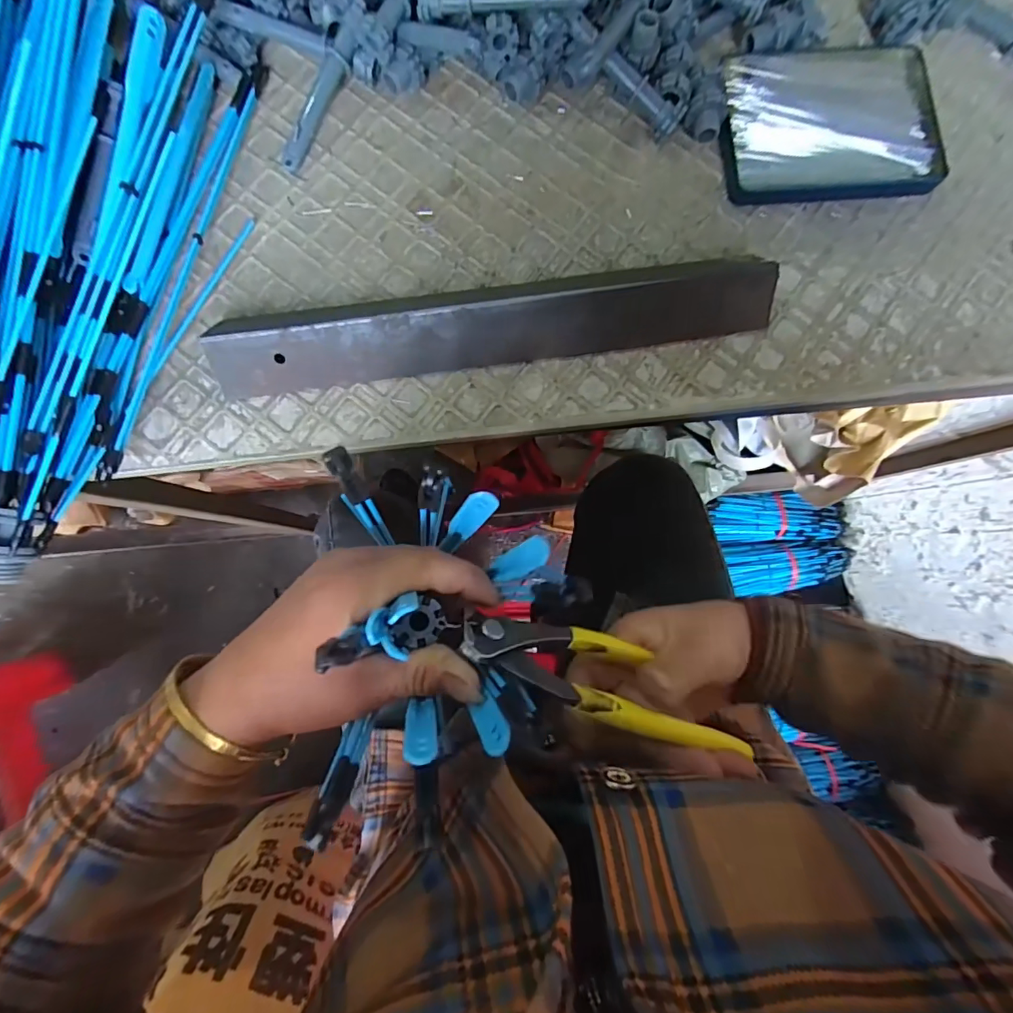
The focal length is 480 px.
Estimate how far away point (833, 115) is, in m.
0.291
